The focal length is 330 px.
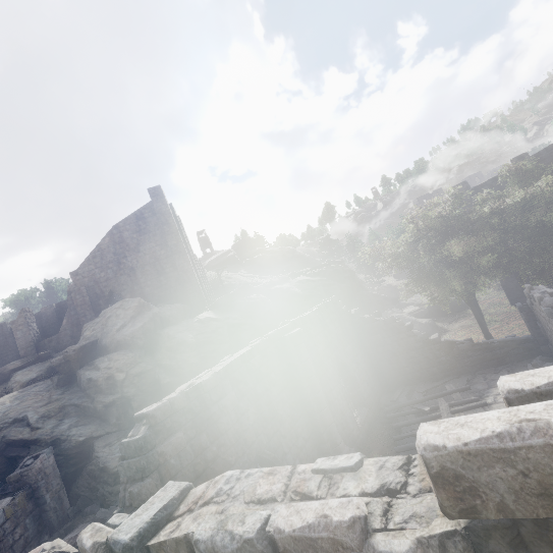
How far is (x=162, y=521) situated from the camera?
127 inches

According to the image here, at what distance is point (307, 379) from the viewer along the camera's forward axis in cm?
1341

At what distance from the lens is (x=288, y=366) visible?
43.7ft

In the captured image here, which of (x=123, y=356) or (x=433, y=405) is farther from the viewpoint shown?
(x=123, y=356)

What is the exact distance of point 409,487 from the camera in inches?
86.0

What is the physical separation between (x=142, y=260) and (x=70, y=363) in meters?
11.0

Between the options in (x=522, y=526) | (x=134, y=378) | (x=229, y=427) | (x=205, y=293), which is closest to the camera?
(x=522, y=526)

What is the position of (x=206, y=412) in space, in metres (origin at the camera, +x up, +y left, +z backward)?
(-3.70, 1.93, -8.99)

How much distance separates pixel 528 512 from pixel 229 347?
2226cm

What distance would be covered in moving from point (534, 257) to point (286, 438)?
21.3m

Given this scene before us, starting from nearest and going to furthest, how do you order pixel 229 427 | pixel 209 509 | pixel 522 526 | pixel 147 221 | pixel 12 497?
pixel 522 526 → pixel 209 509 → pixel 229 427 → pixel 12 497 → pixel 147 221

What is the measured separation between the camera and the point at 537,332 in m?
17.5

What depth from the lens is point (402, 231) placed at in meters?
58.5

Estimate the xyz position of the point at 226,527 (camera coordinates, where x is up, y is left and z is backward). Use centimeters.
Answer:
(-189, 38, -255)

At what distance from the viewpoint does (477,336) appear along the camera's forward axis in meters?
26.2

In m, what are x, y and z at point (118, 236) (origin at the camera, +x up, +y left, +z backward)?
(3.73, 14.87, -30.05)

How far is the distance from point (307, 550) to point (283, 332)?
38.0 ft

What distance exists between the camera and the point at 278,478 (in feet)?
9.37

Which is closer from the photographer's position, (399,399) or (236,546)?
(236,546)

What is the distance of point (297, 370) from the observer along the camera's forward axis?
13.2 metres

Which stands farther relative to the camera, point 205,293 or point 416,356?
point 205,293

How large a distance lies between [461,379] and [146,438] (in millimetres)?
17267

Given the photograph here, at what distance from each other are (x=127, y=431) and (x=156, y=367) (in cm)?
389
